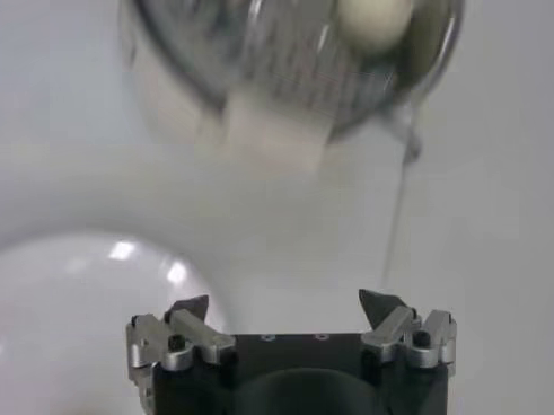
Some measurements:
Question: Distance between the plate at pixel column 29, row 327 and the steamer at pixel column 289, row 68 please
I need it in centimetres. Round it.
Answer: 35 centimetres

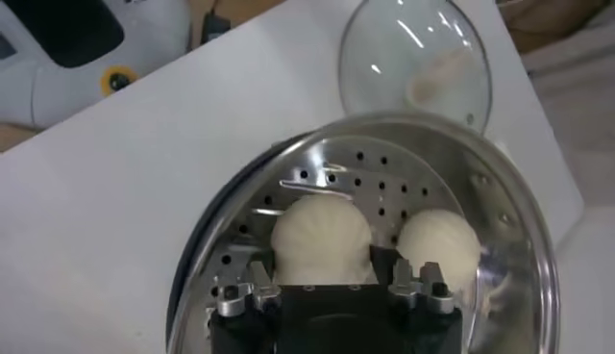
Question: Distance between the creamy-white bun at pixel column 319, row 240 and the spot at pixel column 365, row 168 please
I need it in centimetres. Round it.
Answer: 9 centimetres

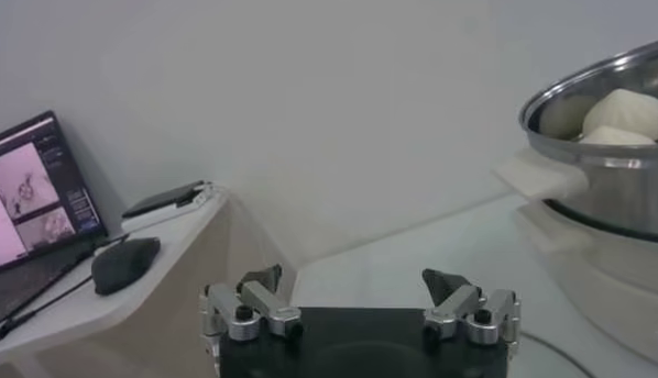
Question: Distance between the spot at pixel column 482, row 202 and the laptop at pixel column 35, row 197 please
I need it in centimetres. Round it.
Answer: 84 centimetres

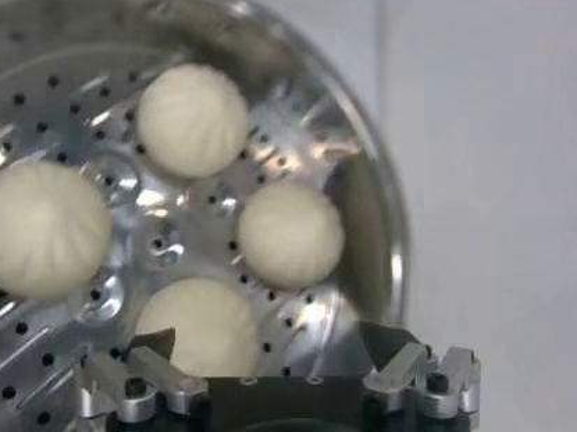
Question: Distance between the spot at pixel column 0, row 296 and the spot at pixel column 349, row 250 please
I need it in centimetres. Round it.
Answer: 22 centimetres

